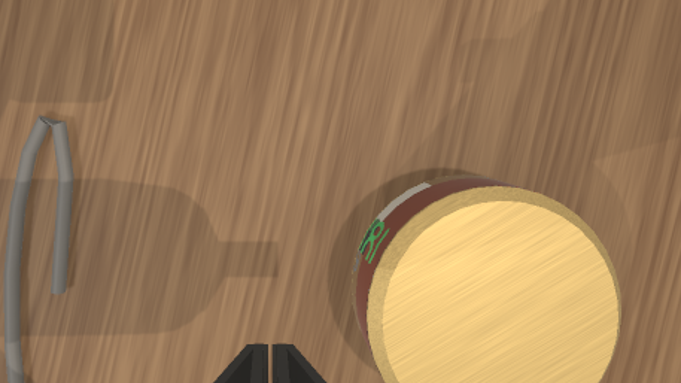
Query: Tell me how much farther the gripper must advance to line up with the can at (x=486, y=306).
Result: Looking down the gripper's axis, the fingertips are behind the can at (x=486, y=306) by 3.4 cm.
Query: Would a 15 cm advance of the TCP along its approach vector fall short of the spot at (x=51, y=38)? (yes/no)
Result: No
Query: Side offset from my fingertips to the can at (x=486, y=306)?
Result: The side-to-side move that centers the gripper on the can at (x=486, y=306) is 6.9 cm to the right.
Query: Need to align with the spot at (x=51, y=38): what's my horizontal and vertical correction?
Result: The end effector points straight at the spot at (x=51, y=38) after shifting 8.2 cm to the left and 8.8 cm up.
